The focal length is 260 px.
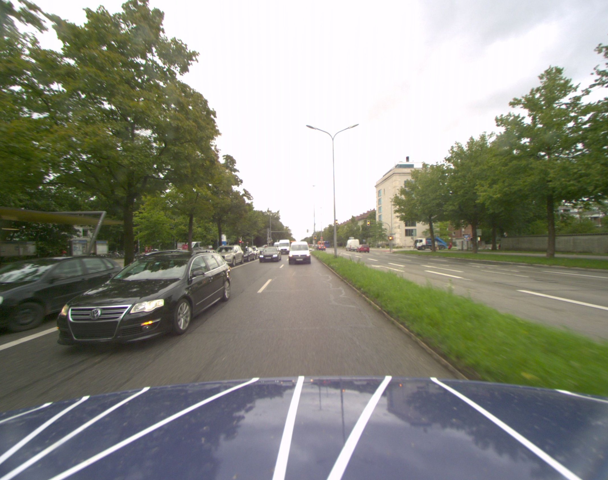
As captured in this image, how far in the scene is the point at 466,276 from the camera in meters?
12.2

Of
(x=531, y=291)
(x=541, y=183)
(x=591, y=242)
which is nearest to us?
(x=531, y=291)

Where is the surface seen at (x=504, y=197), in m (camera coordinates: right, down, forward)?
(16.80, -3.50, 21.87)

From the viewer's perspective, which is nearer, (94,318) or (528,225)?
(94,318)

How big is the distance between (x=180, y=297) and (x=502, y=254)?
3231 cm

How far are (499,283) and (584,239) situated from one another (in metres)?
27.5

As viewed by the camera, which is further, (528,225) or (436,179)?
(528,225)

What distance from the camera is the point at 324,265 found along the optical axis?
724 inches

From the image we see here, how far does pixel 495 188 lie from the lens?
1922 centimetres

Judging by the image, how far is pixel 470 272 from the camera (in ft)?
44.3

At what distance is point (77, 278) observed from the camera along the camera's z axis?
652 centimetres

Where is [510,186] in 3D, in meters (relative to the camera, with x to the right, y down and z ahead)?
(16.58, -4.30, 21.05)

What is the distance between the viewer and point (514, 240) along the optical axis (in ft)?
117

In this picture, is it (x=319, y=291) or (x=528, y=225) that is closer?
(x=319, y=291)

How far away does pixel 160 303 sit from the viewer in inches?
161

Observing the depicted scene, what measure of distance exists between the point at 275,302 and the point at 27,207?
25.2 meters

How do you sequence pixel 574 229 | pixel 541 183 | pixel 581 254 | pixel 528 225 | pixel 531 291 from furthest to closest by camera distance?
pixel 528 225, pixel 574 229, pixel 581 254, pixel 541 183, pixel 531 291

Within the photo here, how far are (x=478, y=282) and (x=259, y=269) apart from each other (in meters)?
12.6

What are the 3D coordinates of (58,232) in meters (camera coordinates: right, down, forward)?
(-23.01, -0.67, 23.96)

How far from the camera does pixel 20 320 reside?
5.01 metres

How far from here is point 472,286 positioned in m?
9.12

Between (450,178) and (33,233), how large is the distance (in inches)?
1568

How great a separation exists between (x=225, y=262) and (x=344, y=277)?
38.2 feet
